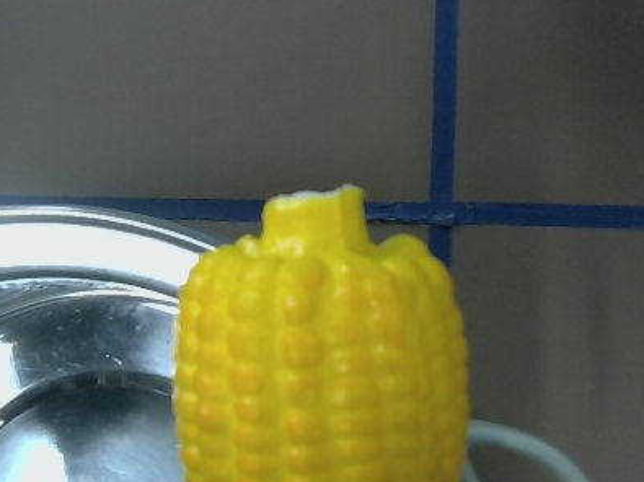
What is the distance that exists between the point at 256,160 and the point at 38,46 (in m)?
0.109

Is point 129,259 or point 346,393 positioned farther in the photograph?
point 129,259

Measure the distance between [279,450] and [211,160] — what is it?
232 mm

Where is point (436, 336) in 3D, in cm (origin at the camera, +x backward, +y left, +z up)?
(-12.0, -1.8, -1.5)

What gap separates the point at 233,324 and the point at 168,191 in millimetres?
223

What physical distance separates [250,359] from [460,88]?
25.2 cm

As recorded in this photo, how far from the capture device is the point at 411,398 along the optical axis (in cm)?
11.5

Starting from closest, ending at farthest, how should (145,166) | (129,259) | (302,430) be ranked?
1. (302,430)
2. (129,259)
3. (145,166)

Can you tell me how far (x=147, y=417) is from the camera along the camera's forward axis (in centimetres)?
28.8

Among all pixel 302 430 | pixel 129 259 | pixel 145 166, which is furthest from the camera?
pixel 145 166

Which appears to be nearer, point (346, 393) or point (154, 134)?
point (346, 393)

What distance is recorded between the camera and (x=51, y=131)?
12.84 inches

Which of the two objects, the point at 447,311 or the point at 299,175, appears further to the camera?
the point at 299,175

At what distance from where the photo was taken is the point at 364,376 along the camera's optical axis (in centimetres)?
11.2

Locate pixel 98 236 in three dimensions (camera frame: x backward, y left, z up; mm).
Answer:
(-198, 59, 1)

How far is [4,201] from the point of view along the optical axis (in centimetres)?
32.3

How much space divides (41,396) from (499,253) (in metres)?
0.199

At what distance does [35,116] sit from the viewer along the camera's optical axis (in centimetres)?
32.6

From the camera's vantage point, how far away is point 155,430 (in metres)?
0.288

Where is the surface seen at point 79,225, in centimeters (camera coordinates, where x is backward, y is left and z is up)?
(-19.7, 6.4, 0.4)

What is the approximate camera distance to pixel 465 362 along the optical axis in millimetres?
129

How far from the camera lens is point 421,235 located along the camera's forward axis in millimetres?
334
